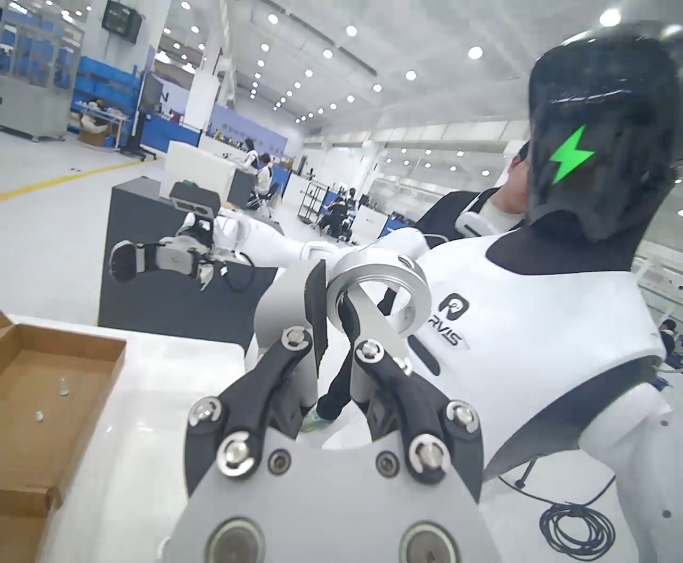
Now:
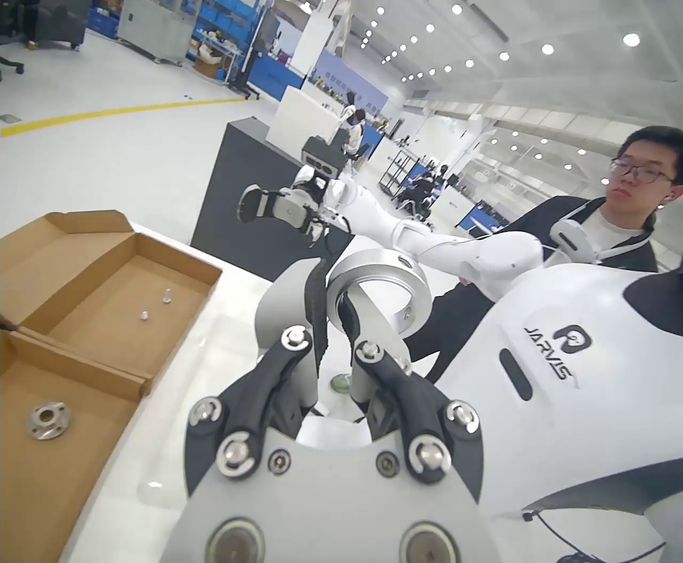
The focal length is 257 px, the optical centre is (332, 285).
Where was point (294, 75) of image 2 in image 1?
[190, 131]
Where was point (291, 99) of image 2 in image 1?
[177, 153]
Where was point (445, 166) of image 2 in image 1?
[352, 189]
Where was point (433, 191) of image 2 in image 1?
[348, 212]
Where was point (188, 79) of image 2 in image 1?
[73, 152]
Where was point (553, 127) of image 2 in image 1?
[432, 139]
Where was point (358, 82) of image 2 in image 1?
[256, 130]
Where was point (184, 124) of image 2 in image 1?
[77, 197]
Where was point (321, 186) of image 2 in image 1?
[207, 228]
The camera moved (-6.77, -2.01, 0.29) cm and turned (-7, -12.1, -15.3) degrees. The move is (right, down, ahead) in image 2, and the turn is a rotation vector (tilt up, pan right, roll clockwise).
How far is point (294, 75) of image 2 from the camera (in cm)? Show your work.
In image 1: (190, 131)
Lens distortion: too large to triangulate
Estimated depth ≈ 549.3 cm
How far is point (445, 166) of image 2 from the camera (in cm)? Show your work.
In image 1: (352, 189)
Lens distortion: small
With the camera's turn undone = (352, 189) rotated by (7, 12.1, 15.3) degrees = (443, 163)
Parallax in y = 163 - 166 = -3 px, too small to triangulate
Estimated depth ≈ 595.2 cm
